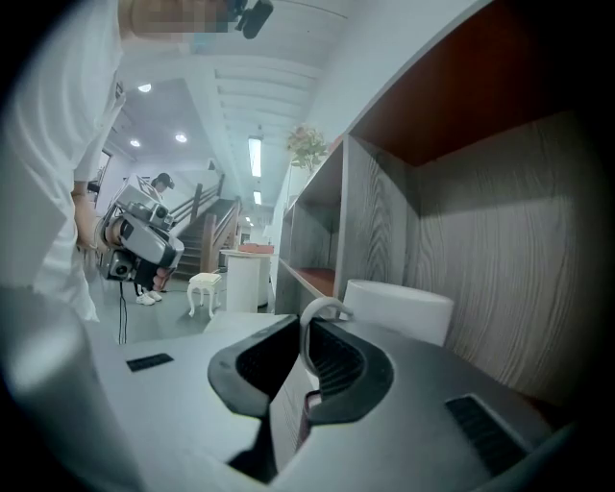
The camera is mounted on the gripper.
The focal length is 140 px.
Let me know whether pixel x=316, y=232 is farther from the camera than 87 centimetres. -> nope
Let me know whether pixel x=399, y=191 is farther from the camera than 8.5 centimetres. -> yep
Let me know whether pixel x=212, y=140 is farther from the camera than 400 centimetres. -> nope
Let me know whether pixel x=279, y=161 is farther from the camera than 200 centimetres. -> yep
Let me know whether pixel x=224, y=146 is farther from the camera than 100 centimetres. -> yep
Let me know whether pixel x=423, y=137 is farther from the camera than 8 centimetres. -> yep
